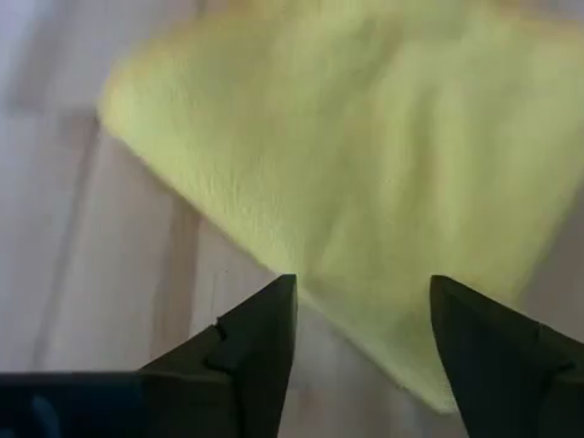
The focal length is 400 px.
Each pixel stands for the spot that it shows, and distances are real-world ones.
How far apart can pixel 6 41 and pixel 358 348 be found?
0.659 feet

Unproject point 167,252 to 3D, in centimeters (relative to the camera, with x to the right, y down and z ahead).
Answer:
(-4.1, 1.1, 13.6)

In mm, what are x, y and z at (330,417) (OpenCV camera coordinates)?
(11, 56, 108)

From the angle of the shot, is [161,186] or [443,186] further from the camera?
[161,186]

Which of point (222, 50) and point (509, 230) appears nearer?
point (509, 230)

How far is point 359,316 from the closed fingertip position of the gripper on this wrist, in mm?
9

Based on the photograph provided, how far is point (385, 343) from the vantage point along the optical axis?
0.109 meters

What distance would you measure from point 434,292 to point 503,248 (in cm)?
3.6

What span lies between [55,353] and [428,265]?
0.379 ft

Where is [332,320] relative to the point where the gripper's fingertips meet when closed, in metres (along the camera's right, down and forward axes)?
(-0.008, 0.009, 0.007)

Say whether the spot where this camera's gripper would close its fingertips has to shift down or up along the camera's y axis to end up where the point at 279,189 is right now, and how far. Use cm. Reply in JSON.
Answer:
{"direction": "up", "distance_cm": 3.0}

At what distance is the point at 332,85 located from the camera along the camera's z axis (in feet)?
0.479

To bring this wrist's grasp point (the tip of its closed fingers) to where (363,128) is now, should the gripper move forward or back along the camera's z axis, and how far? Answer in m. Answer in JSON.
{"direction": "forward", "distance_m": 0.029}

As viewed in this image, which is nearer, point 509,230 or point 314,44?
point 509,230

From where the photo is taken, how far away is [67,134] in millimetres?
161

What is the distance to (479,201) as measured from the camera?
0.406ft

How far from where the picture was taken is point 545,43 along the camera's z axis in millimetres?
147

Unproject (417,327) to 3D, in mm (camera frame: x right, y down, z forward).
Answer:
(36, 31, 109)

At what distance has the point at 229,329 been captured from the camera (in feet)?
0.243

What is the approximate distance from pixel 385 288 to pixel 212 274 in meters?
0.056

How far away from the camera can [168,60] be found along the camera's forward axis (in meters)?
0.145

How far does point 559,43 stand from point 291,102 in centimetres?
11.0

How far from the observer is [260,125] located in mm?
138

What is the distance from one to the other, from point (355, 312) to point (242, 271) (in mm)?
40

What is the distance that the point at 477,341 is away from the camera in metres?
0.075
